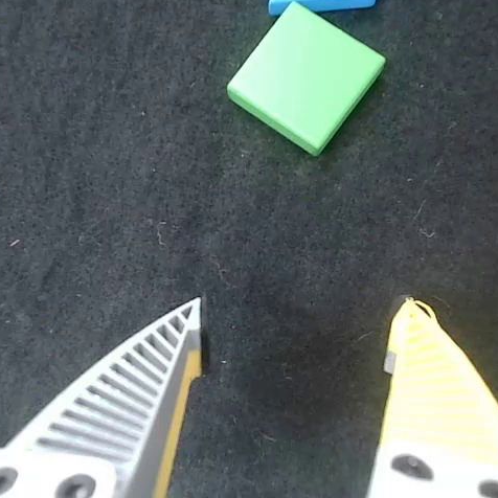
- How wide is the green square, so I know how far to open the claw? (in meters) Number only.
= 0.035
